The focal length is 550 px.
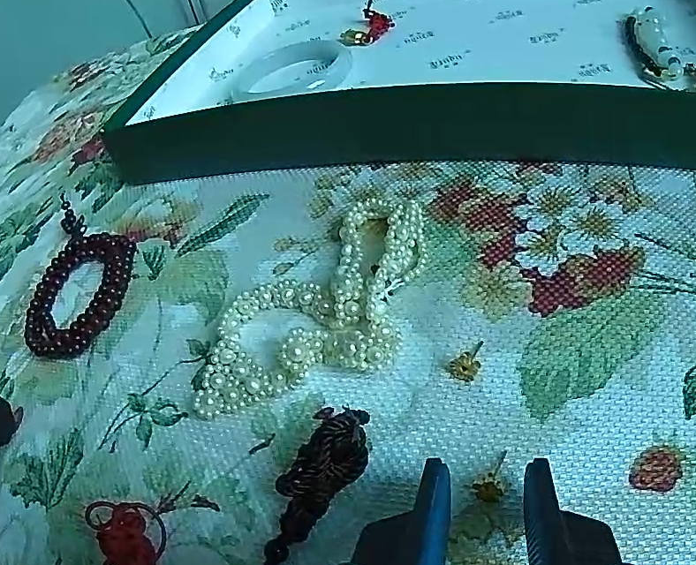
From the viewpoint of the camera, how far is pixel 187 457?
15.8 centimetres

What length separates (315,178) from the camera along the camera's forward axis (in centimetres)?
23.1

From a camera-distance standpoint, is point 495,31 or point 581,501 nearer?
point 581,501

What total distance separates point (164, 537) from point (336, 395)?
0.217ft

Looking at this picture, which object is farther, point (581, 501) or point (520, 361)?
point (520, 361)

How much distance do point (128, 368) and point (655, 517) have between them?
17.8 cm

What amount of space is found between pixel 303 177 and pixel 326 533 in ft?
0.497

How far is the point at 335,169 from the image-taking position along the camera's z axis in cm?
23.2

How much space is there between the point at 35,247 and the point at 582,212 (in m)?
0.279

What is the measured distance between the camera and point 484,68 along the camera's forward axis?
0.857 feet

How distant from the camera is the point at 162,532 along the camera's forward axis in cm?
13.7

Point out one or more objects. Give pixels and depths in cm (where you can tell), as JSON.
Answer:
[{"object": "white bangle", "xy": [298, 67]}, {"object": "dark braided tassel", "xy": [320, 469], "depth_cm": 12.9}, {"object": "red knot charm", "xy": [374, 24], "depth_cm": 32.7}, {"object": "pearl necklace", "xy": [320, 306]}, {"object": "green tray", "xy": [487, 124], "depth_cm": 19.6}]

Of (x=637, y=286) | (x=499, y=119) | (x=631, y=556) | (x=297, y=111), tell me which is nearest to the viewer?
(x=631, y=556)

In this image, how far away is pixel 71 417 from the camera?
184mm

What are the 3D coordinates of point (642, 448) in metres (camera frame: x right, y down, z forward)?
(0.074, 0.042, 0.119)

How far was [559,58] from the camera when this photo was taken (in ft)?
0.833

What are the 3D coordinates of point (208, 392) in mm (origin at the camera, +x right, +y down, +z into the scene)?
(-45, 33, 166)

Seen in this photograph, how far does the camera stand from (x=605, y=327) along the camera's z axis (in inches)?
5.74
